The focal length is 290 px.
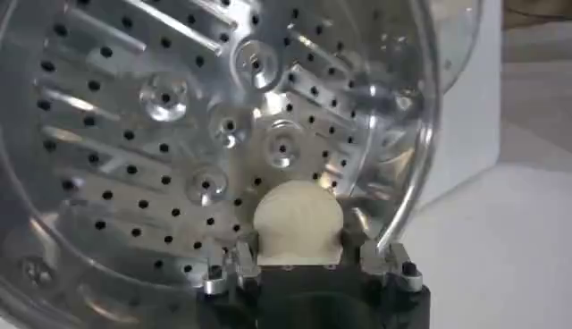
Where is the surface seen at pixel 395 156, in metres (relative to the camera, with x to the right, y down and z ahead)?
(0.092, -0.010, 0.249)

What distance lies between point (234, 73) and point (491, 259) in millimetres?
453

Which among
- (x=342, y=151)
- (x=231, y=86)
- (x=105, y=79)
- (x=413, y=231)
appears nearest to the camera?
(x=105, y=79)

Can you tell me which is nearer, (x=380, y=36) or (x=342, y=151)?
(x=380, y=36)

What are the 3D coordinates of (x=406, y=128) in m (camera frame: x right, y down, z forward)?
(0.098, -0.033, 0.241)

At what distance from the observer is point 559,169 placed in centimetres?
55.3

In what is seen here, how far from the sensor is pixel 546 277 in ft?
1.252

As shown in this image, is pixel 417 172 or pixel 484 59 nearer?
pixel 417 172

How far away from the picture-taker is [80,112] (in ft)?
0.592

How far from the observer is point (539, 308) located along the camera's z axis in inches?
13.81

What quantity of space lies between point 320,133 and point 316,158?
2.2cm

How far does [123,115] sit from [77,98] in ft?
0.088

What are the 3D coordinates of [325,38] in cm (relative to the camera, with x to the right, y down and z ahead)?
(3.0, -10.5, 23.4)

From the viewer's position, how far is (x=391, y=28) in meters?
0.211

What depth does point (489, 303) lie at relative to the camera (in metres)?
0.374

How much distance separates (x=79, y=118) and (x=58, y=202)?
0.182ft

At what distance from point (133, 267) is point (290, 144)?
0.493 ft

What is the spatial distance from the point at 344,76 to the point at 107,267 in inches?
9.17

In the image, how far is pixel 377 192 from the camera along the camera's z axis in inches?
10.13

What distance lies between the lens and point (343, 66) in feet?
0.798

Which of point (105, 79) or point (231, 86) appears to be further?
point (231, 86)

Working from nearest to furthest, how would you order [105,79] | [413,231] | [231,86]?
1. [105,79]
2. [231,86]
3. [413,231]

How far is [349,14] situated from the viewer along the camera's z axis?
22.2cm
